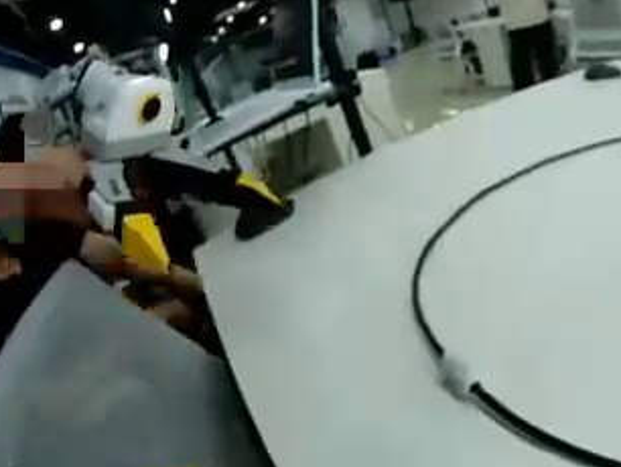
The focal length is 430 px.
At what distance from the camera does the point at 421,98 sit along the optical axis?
4545 millimetres

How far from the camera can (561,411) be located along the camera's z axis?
20.3 cm

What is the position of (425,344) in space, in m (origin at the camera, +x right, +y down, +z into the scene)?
(0.084, 0.083, 0.306)

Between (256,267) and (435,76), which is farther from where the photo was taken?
(435,76)

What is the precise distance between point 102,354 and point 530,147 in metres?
0.593

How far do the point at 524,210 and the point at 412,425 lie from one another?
10.95 inches

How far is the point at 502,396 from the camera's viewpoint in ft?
0.763

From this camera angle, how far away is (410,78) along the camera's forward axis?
5144 millimetres

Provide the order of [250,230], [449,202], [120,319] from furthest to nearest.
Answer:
[250,230]
[449,202]
[120,319]

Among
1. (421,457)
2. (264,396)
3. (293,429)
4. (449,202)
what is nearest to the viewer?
(421,457)

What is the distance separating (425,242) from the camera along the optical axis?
1.421ft

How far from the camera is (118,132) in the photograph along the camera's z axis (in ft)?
0.991

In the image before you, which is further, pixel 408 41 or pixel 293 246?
pixel 408 41

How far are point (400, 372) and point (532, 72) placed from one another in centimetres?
383.3

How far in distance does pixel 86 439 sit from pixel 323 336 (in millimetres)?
216

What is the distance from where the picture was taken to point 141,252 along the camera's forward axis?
10.77 inches

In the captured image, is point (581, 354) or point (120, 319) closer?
point (581, 354)

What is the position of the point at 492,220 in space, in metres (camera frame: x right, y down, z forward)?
(0.189, -0.016, 0.422)

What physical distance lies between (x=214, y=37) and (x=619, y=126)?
539.3 cm

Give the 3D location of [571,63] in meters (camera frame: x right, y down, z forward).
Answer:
(2.002, -1.451, 2.821)

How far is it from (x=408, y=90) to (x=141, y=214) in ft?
16.819

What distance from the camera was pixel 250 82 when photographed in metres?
5.257

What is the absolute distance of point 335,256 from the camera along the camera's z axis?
482mm
